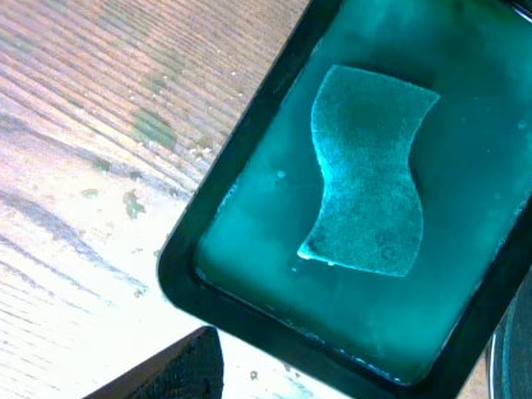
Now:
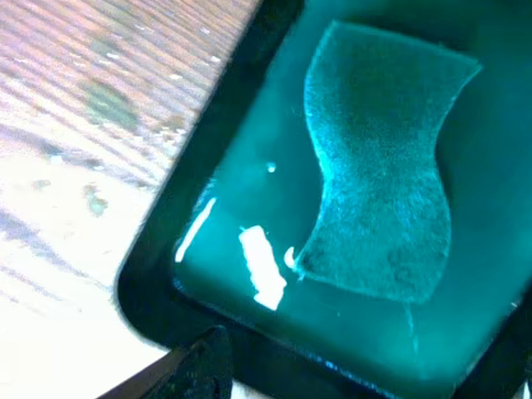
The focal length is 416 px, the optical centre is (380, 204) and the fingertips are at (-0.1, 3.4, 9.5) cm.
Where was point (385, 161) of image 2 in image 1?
[372, 163]
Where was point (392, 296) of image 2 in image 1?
[379, 271]
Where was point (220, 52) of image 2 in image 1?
[244, 89]
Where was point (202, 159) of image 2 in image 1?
[229, 167]
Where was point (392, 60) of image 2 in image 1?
[376, 91]
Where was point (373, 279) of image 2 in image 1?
[364, 257]
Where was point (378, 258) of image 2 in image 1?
[368, 239]
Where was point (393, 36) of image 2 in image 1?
[377, 74]
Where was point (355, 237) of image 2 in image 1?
[349, 223]
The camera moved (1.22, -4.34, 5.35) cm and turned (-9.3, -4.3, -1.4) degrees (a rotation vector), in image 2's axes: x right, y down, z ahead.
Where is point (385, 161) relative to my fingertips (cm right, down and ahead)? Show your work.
Same point in image 1: (372, 163)
Lens distortion: small
Corrected for the turn = (372, 163) rotated by (9.3, 4.3, 1.4) degrees = (405, 93)
Disparity in y = 93 - 161 = -68 px
Pixels from centre = 93 - 204 = -111 px
Depth = (focal length × move down - pixels from centre × move ahead) / disparity = (416 × (-4.34) - (-111) × 5.35) / (-68) = (-1805.44 - (-593.85)) / (-68) = -1211.59 / (-68) = 17.8 cm
Right of the camera = (x - centre x) × depth / focal length = (385 - 380) × 17.8 / 416 = 0.2 cm
Down from the camera = (y - centre y) × depth / focal length = (161 - 204) × 17.8 / 416 = -1.8 cm
Offset = (right, down, depth) - fingertips = (0.2, -1.8, 17.8) - (-0.1, 3.4, 9.5) = (0.3, -5.2, 8.3) cm
Between the fingers? no
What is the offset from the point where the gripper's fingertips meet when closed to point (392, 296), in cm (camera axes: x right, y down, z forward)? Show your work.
Same point in image 1: (379, 271)
Lens distortion: small
Corrected for the turn = (379, 271) rotated by (9.3, 4.3, 1.4) degrees = (409, 203)
Disparity in y = 203 - 296 = -93 px
Pixels from centre = 203 - 204 = -1 px
Depth = (focal length × move down - pixels from centre × move ahead) / disparity = (416 × (-4.34) - (-1) × 5.35) / (-93) = (-1805.44 - (-5.35)) / (-93) = -1800.09 / (-93) = 19.4 cm
Right of the camera = (x - centre x) × depth / focal length = (392 - 380) × 19.4 / 416 = 0.6 cm
Down from the camera = (y - centre y) × depth / focal length = (296 - 204) × 19.4 / 416 = 4.3 cm
Offset = (right, down, depth) - fingertips = (0.6, 4.3, 19.4) - (-0.1, 3.4, 9.5) = (0.7, 0.9, 9.9) cm
Between the fingers? no
